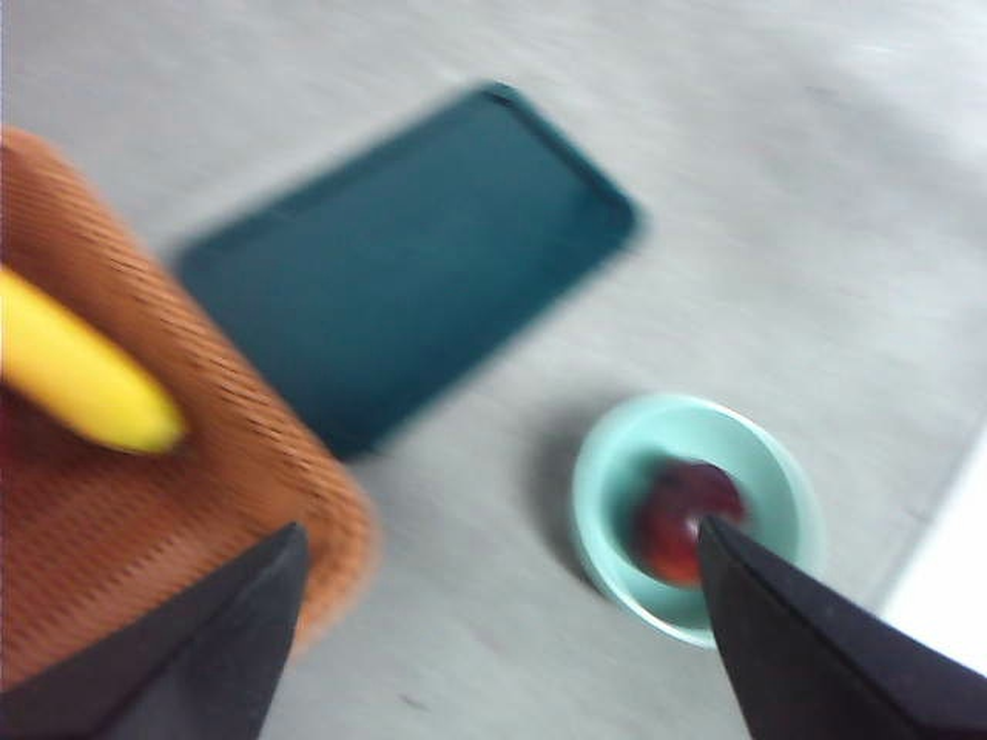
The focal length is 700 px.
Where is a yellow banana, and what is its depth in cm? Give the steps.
Pixel: (59, 363)
Endpoints: (49, 412), (103, 336)
Span in the image = sqrt((103 - 49)^2 + (412 - 336)^2) = 93 px
Actual span ≈ 4.0 cm
Depth = focal length * actual span / span in the image = 700 * 4.0 / 93 = 30.1 cm
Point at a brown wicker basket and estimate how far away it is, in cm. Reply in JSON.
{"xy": [111, 532], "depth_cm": 31.8}
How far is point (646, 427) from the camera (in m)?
0.39
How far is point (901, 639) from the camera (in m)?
0.08
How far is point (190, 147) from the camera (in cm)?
42.7
